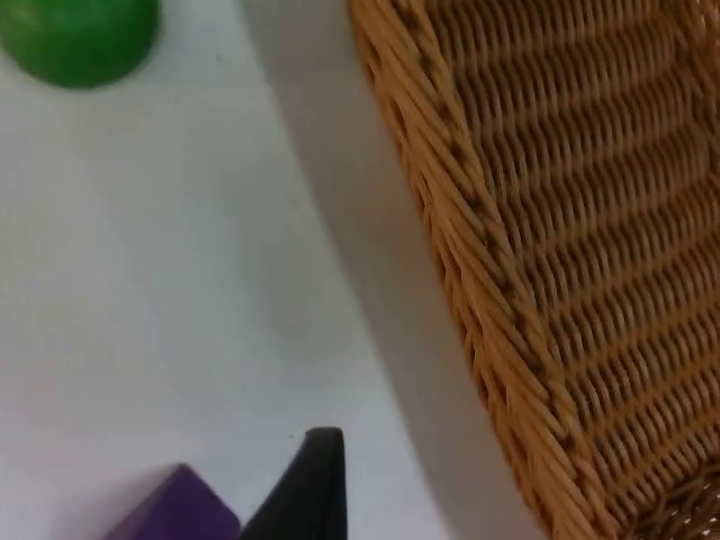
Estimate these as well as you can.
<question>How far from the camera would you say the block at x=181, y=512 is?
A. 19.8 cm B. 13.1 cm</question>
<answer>A. 19.8 cm</answer>
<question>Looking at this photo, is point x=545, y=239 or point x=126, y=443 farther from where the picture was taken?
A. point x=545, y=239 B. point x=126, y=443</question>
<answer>A. point x=545, y=239</answer>
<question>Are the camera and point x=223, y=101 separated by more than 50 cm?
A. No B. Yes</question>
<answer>A. No</answer>
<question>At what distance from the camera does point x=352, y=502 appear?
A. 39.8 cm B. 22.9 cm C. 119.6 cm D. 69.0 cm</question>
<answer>B. 22.9 cm</answer>
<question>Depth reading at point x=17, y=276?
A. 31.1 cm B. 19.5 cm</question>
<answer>B. 19.5 cm</answer>
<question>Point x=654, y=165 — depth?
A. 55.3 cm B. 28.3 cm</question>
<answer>B. 28.3 cm</answer>
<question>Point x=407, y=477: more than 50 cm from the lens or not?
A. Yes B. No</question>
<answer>B. No</answer>
